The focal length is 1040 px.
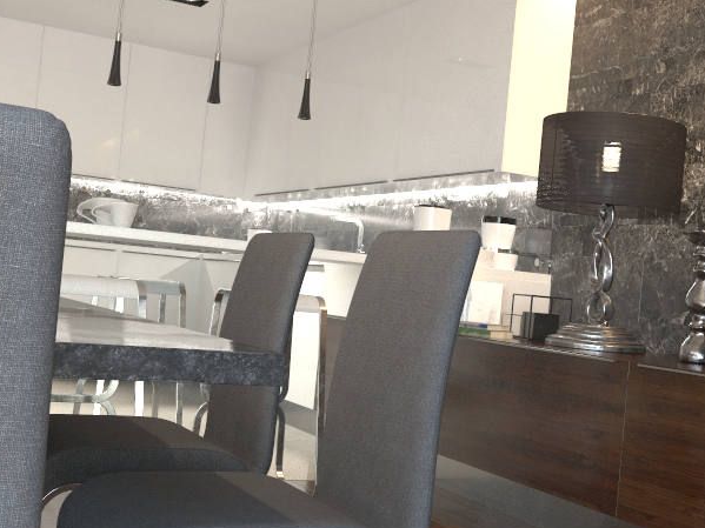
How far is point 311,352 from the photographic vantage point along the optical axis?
19.2 ft

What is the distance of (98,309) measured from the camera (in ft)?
6.73

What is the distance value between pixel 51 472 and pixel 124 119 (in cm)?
604

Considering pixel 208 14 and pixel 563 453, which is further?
pixel 208 14

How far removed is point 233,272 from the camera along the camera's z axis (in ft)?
23.5

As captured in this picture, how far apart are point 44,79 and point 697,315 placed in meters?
5.42

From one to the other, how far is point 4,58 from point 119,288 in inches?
171

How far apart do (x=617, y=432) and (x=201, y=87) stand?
5400mm

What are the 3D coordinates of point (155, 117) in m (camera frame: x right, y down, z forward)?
(-1.46, -1.10, 7.93)

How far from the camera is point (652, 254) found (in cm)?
441

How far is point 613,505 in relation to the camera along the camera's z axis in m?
3.45

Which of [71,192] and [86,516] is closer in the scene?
[86,516]

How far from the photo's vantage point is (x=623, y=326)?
14.9 ft

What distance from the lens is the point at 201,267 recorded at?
7.83 metres

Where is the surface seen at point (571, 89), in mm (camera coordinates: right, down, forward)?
(1084, -862, 5056)

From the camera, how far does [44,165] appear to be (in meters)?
0.82

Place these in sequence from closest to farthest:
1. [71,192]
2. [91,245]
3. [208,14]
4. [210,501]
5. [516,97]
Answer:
[210,501]
[516,97]
[208,14]
[91,245]
[71,192]

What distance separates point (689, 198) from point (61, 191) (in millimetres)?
3779

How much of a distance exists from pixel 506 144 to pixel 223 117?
3710 mm

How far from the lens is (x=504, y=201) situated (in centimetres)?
546

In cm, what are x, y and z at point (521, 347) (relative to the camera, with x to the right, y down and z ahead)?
(66, 33, 400)

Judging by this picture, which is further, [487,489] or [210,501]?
[487,489]

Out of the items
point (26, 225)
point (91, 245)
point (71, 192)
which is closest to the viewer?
point (26, 225)
